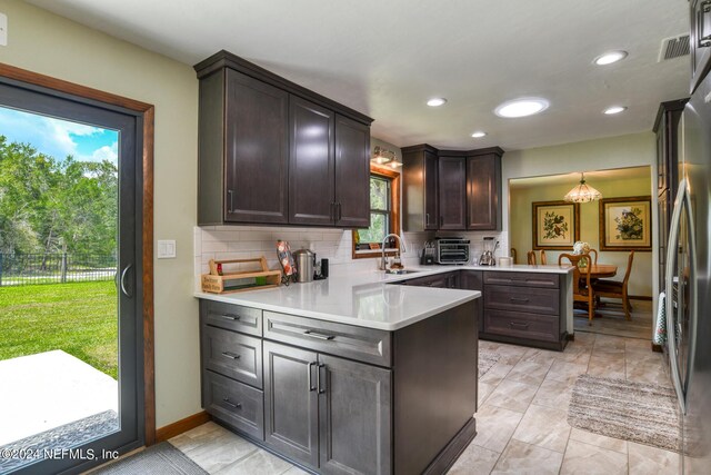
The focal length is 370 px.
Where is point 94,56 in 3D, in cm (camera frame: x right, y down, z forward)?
(-142, -99, 200)

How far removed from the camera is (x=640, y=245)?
6.92m

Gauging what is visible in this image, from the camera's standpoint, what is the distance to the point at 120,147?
2119mm

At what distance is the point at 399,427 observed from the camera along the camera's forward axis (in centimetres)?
157

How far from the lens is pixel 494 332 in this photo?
4297 millimetres

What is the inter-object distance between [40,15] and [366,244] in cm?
312

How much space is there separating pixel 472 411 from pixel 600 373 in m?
1.81

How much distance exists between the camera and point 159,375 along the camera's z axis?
88.4 inches

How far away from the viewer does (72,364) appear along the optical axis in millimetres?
1976

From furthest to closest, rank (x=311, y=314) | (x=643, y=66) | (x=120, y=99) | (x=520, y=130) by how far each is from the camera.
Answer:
(x=520, y=130) → (x=643, y=66) → (x=120, y=99) → (x=311, y=314)

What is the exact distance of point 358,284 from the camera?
2924 mm

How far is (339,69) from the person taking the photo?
2512 millimetres

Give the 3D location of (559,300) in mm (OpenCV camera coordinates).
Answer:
(2172, 675, 3916)

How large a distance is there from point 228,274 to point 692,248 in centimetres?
238

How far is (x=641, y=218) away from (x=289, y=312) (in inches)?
301

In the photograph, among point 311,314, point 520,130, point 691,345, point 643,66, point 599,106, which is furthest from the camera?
point 520,130

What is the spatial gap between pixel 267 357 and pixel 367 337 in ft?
2.33

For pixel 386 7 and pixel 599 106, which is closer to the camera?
pixel 386 7

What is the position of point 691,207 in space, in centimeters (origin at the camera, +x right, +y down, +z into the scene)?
(95, -8, 104)

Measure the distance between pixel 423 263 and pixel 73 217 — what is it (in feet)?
12.8

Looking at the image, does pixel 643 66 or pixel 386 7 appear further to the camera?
pixel 643 66

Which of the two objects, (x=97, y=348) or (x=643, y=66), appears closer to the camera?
(x=97, y=348)

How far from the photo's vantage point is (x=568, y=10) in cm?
188
